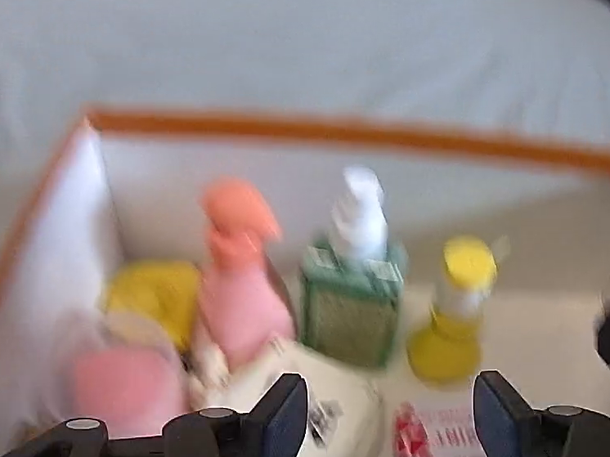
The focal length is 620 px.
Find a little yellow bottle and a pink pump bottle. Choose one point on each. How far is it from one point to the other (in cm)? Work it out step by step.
Little yellow bottle: pixel (446, 346), depth ≈ 30.6 cm
Pink pump bottle: pixel (242, 309), depth ≈ 28.8 cm
Offset across the image ≈ 10.1 cm
Depth offset = 30.6 - 28.8 = 1.8 cm
Distance = sqrt(offset across the image^2 + depth offset^2) = sqrt(10.1^2 + 1.8^2) = 10.3 cm
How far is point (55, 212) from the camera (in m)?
0.247
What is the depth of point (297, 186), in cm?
31.4
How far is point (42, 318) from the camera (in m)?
0.236
